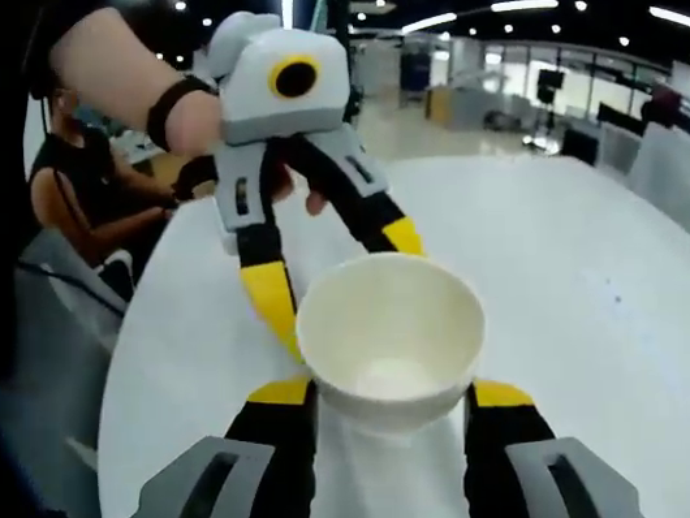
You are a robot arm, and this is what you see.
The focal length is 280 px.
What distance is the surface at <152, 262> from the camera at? 35.3 centimetres
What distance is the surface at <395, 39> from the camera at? 394.2 centimetres
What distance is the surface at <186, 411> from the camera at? 17.5 centimetres
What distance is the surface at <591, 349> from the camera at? 17.1 centimetres
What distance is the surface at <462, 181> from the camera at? 48.0 centimetres
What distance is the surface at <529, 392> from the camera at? 16.0 centimetres
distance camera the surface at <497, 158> 61.9 centimetres
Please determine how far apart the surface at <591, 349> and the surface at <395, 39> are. 569.2 centimetres
